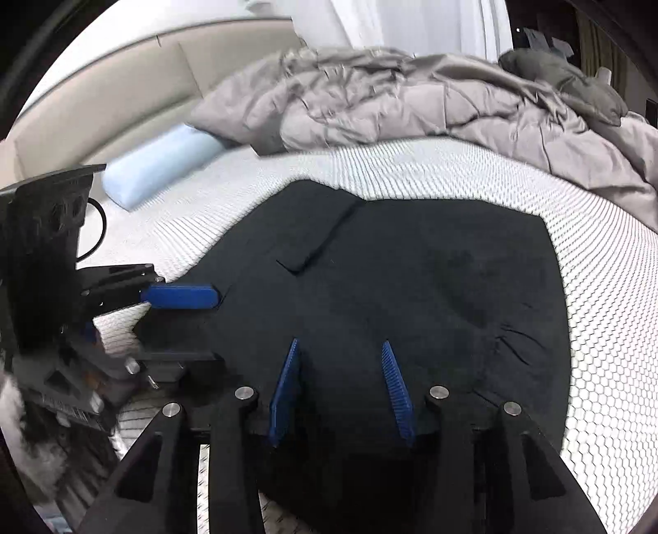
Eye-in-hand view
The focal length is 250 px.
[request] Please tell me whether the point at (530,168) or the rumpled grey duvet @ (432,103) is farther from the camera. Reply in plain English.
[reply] The more distant is the rumpled grey duvet @ (432,103).
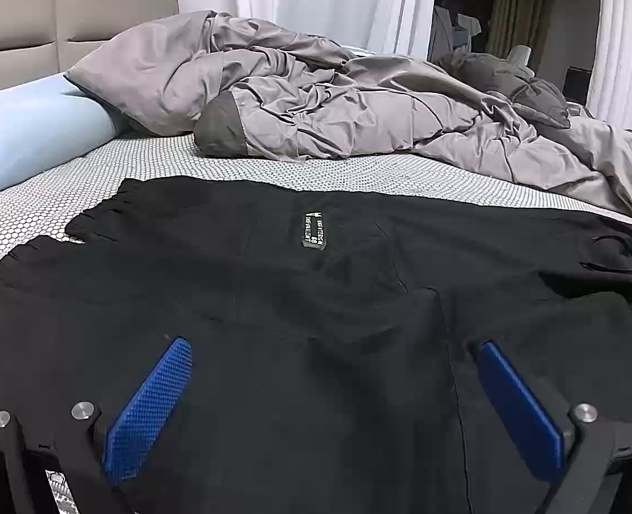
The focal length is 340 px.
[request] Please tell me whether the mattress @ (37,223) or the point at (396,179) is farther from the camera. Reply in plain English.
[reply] The more distant is the point at (396,179).
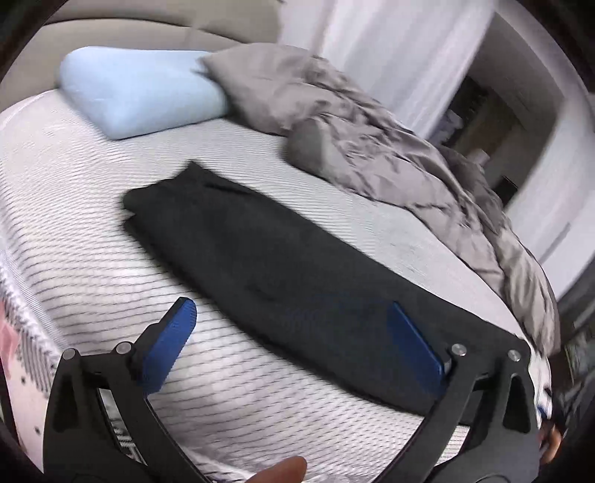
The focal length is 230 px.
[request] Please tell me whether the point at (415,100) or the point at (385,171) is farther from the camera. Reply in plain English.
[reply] The more distant is the point at (415,100).
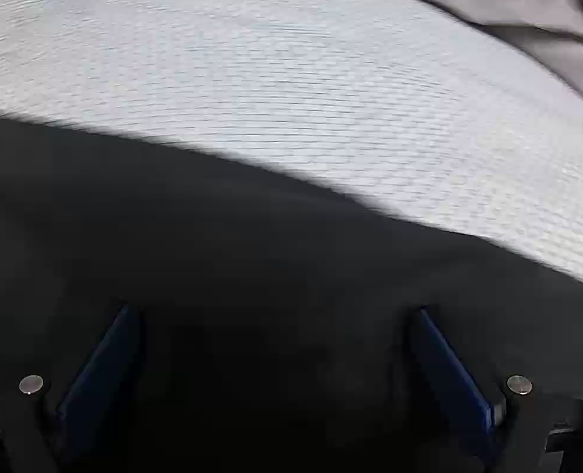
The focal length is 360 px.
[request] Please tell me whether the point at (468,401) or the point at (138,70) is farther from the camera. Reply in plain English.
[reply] The more distant is the point at (138,70).
